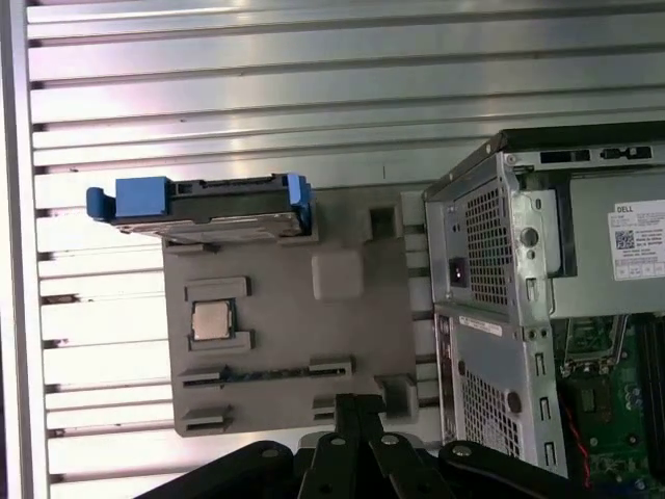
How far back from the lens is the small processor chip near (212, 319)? 0.357 m
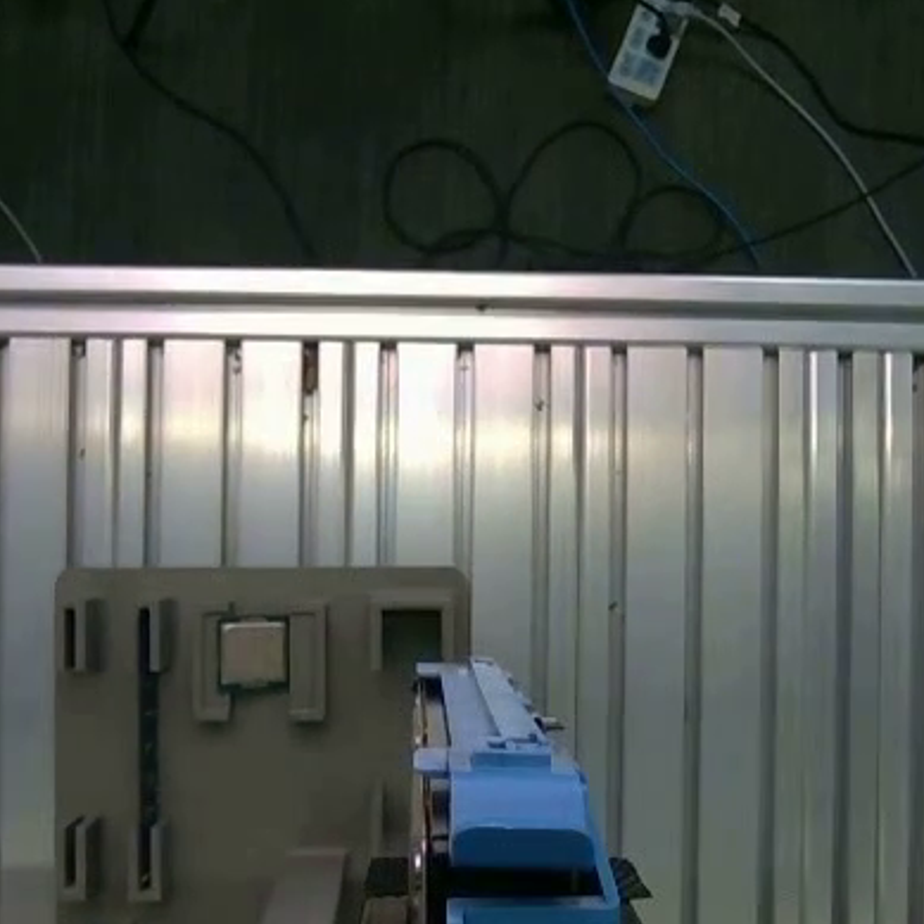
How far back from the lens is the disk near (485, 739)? 0.152 m
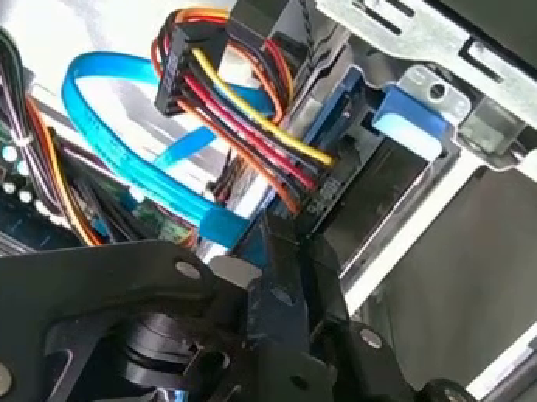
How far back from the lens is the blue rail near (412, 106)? 0.142 m
